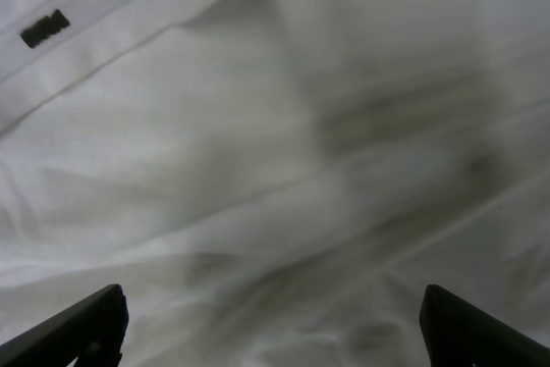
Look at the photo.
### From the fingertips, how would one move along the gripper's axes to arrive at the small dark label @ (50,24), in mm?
68 millimetres left; 72 millimetres up; 40 millimetres forward

